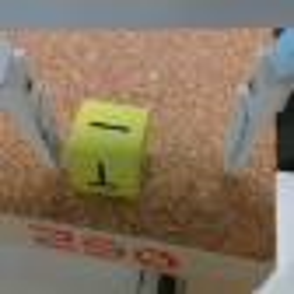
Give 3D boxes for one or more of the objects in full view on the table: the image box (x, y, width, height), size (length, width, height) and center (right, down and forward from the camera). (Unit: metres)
1. yellow cube: [66, 102, 84, 98]; [0.035, 0.034, 0.035]; [-0.018, 0.002, 0.187] m

